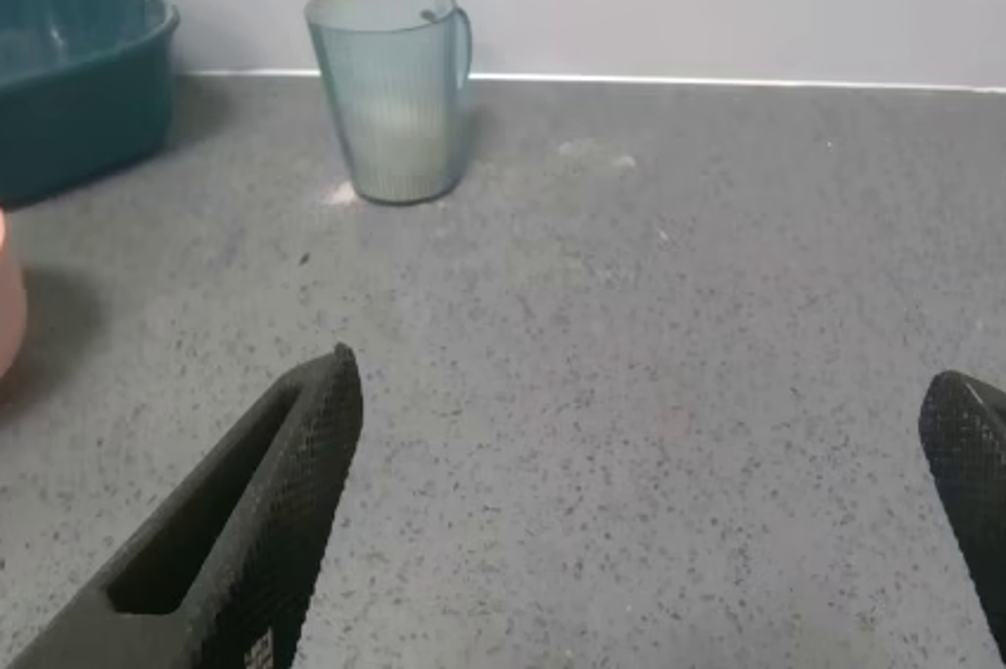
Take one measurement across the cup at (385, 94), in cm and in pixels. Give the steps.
Real size ≈ 8.0 cm
Edges: (328, 94), (466, 94)
Apparent size = 466 - 328 = 138 px
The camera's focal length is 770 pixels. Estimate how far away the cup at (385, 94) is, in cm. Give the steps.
Depth = focal length × real size / apparent size = 770 × 8.0 / 138 = 44.6 cm
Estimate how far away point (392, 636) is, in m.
0.279
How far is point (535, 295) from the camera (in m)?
0.423
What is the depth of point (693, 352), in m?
0.391
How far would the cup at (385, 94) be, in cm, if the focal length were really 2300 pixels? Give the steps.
Depth = focal length × real size / apparent size = 2300 × 8.0 / 138 = 133.3 cm
